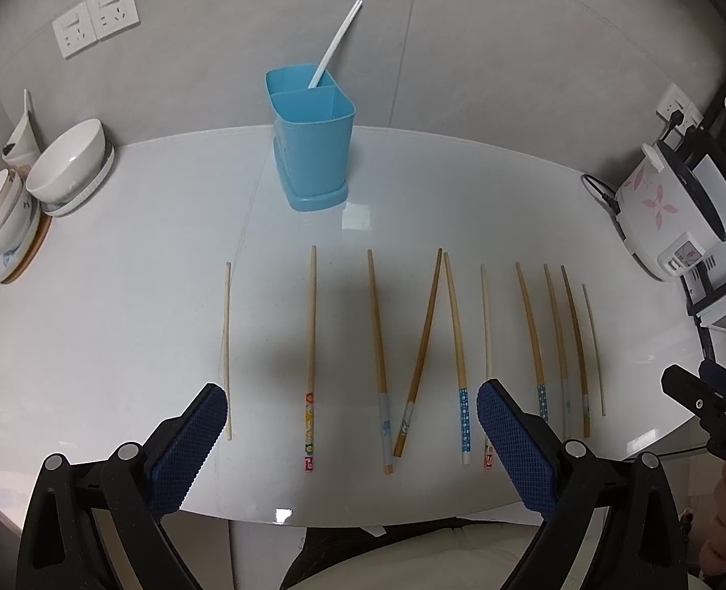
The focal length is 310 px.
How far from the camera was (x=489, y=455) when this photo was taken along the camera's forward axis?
27.3cm

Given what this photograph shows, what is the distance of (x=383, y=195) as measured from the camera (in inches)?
15.98

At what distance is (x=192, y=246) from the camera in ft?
1.124

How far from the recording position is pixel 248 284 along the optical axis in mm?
328

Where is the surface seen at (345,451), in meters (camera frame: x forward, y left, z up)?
(0.265, 0.015, -0.147)

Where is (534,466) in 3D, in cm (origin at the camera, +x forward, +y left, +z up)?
(6.4, -4.6, -4.5)

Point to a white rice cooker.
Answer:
(667, 213)

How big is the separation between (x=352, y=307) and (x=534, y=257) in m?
0.272

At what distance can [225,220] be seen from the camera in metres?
0.363

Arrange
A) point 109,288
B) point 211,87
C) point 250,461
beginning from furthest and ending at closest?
point 211,87, point 109,288, point 250,461

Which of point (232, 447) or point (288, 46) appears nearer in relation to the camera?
point (232, 447)

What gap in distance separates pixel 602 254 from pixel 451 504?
469 millimetres

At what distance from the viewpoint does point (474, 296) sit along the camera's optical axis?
35.3 cm

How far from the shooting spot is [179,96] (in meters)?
0.367

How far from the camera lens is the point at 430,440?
277mm

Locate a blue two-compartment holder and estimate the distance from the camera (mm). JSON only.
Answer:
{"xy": [310, 137], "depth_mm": 278}

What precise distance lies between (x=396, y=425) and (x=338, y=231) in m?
0.231

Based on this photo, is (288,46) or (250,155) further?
(250,155)

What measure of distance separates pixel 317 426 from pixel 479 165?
458 mm
